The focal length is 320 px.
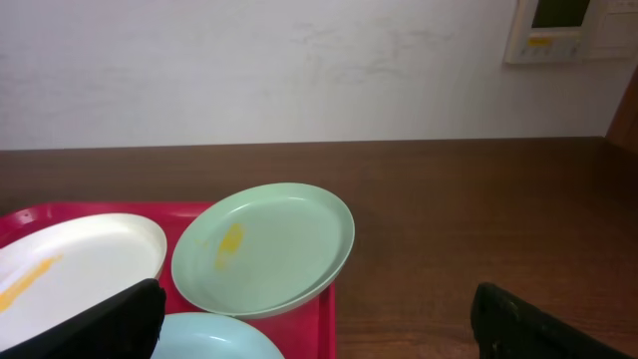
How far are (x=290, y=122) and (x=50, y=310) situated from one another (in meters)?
0.440

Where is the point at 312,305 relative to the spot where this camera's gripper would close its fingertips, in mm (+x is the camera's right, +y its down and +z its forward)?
(-3, 81, 199)

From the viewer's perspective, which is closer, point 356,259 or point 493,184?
point 356,259

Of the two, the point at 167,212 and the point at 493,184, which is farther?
the point at 493,184

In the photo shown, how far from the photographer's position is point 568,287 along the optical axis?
30.8 centimetres

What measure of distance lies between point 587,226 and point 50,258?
0.621 meters

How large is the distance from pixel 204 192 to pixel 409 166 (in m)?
0.326

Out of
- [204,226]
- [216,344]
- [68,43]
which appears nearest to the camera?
[216,344]

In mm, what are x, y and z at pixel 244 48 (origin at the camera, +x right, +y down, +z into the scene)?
(-122, -221, 550)

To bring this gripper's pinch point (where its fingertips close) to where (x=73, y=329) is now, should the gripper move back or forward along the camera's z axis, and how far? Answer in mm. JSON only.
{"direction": "back", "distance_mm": 31}

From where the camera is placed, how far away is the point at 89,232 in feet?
1.230

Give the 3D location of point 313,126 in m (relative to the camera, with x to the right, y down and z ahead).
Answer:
(-0.005, -0.100, 0.621)

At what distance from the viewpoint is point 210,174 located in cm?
52.4

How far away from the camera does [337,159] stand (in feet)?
1.850

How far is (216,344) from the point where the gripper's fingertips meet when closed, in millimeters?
202

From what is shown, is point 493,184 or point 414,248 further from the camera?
point 493,184

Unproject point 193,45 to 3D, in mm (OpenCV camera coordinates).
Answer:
(-207, -226, 546)

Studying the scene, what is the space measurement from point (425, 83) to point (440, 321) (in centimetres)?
43.5

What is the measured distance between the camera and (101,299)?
0.303 m

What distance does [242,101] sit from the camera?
23.39 inches

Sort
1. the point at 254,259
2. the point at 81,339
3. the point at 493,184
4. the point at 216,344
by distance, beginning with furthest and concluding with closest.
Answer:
the point at 493,184, the point at 254,259, the point at 216,344, the point at 81,339

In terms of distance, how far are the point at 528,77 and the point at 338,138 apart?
0.362m

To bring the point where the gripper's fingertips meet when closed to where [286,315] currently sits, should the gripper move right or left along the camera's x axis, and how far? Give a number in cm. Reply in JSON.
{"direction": "left", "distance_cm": 2.6}

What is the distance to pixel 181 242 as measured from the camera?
1.125ft

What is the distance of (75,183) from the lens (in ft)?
1.652

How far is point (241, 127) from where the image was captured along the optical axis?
2.028 feet

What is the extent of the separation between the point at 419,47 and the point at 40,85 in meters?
0.676
